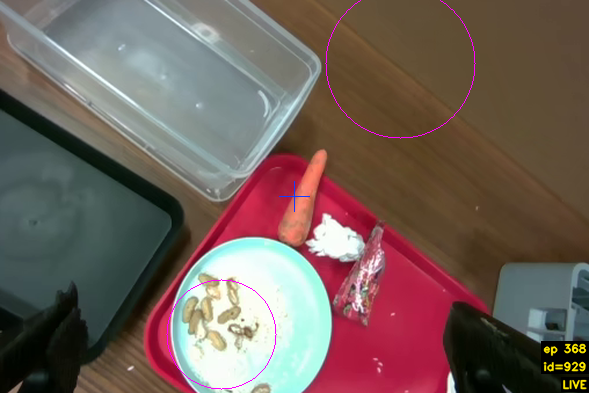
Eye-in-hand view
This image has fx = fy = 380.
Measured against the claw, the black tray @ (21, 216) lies left.
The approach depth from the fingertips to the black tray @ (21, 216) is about 26 cm.
